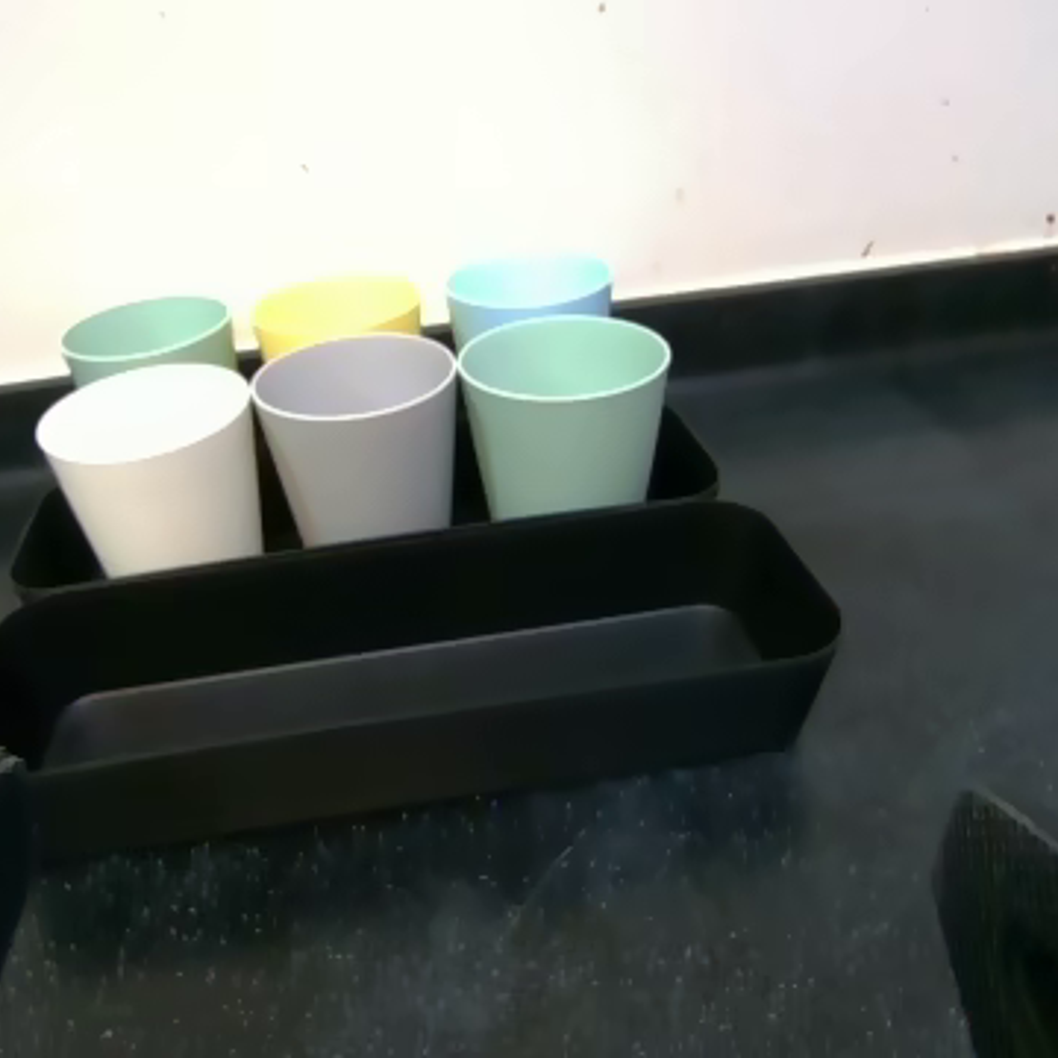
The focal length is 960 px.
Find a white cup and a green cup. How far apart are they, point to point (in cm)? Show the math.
White cup: at (157, 409), depth ≈ 37.6 cm
Green cup: at (562, 371), depth ≈ 38.3 cm
Offset in the image plane ≈ 16.2 cm
Depth offset = 38.3 − 37.6 = 0.7 cm
Distance = √(offset in the image plane² + depth offset²) = √(16.2² + 0.7²) = 16.2 cm
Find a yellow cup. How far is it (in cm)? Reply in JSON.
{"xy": [310, 312], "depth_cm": 45.0}
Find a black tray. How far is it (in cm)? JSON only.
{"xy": [333, 680], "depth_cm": 34.2}
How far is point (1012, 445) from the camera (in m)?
0.44
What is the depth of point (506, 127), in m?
0.45
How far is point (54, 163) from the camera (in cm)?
43.2
